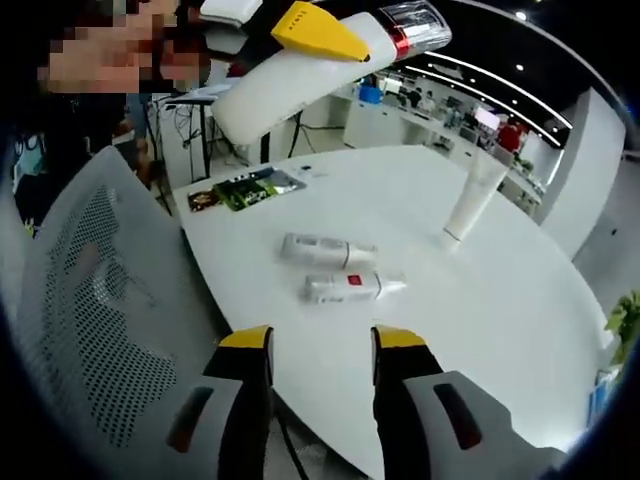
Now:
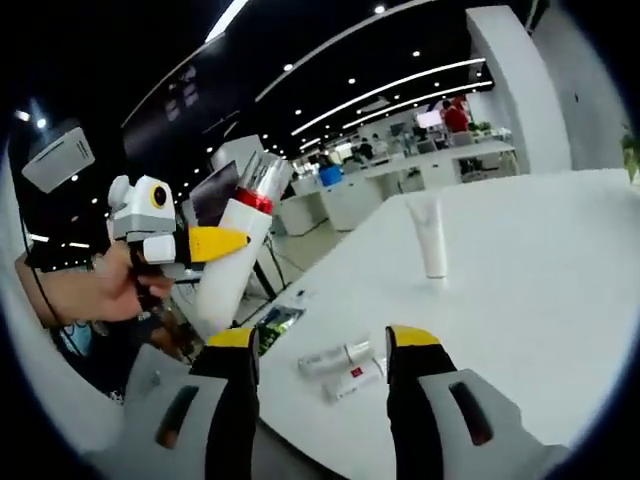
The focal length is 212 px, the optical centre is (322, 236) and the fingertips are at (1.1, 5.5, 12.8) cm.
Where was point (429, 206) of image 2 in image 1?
[491, 173]
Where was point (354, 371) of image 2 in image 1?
[351, 277]
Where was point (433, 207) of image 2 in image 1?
[495, 176]
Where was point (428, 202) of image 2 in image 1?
[491, 170]
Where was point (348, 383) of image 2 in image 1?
[337, 289]
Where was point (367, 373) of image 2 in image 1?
[365, 287]
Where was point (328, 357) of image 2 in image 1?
[324, 246]
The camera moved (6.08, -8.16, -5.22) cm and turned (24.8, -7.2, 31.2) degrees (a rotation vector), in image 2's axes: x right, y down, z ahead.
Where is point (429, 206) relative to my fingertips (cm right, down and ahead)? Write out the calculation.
Match in image 1: (491, 173)
Lens distortion: too large to triangulate
Depth ≈ 30.9 cm
Right of the camera ≈ 17.3 cm
Down from the camera ≈ -4.9 cm
Offset = (right, down, depth) - fingertips = (17.3, -4.9, 30.9) - (1.1, 5.5, 12.8) = (16.2, -10.4, 18.1) cm
Would closing now pinch that exact spot? no
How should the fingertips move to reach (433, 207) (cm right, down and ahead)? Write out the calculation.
Match in image 1: (495, 176)
Lens distortion: too large to triangulate
Depth ≈ 30.4 cm
Right of the camera ≈ 17.8 cm
Down from the camera ≈ -4.7 cm
Offset = (right, down, depth) - fingertips = (17.8, -4.7, 30.4) - (1.1, 5.5, 12.8) = (16.7, -10.2, 17.6) cm
Would closing now pinch that exact spot? no
